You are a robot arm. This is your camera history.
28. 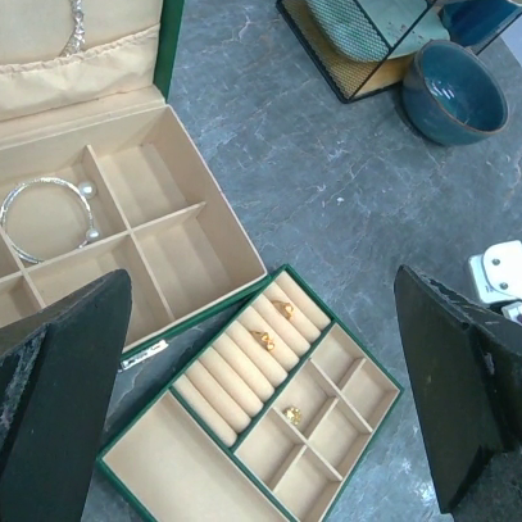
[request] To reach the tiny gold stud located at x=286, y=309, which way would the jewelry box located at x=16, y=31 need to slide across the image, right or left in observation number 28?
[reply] Right
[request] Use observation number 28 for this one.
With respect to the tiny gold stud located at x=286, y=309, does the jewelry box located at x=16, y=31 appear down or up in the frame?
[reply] Up
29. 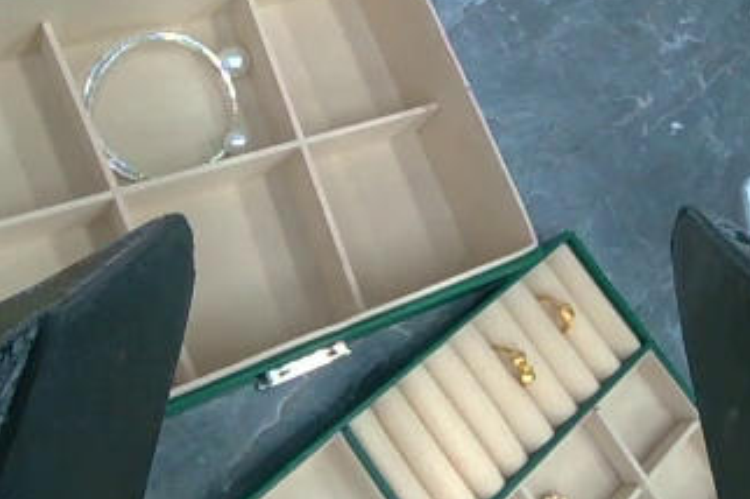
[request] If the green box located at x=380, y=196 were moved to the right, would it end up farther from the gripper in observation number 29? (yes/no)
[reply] No
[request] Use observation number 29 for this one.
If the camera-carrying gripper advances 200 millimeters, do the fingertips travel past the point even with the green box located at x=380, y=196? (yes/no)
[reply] Yes
